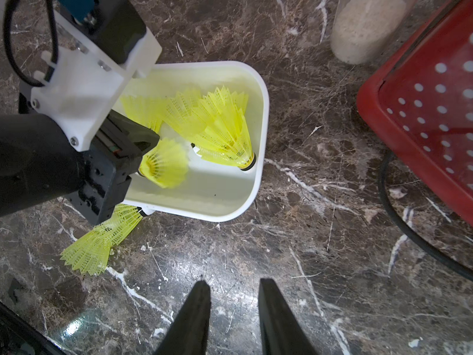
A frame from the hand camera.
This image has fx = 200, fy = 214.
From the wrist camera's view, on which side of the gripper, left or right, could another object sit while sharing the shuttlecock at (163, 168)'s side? left
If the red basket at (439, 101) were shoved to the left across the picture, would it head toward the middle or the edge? the middle
